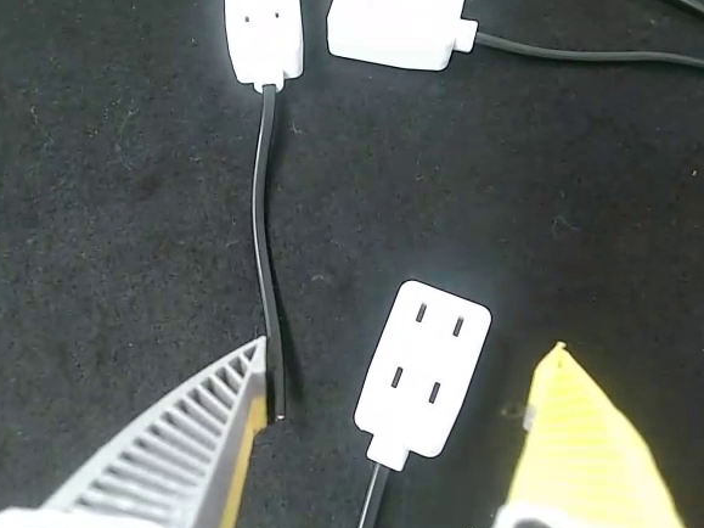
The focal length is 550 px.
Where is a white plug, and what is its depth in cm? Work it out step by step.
Pixel: (424, 361)
Opposite edges: (384, 464), (451, 294)
Apparent size = √((451 − 384)² + (464 − 294)²) = 183 px
Actual size ≈ 5.5 cm
Depth = focal length × actual size ÷ apparent size = 550 × 5.5 ÷ 183 = 16.5 cm
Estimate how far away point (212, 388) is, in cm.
11.3
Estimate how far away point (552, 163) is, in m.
0.20
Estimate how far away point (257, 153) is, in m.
0.21
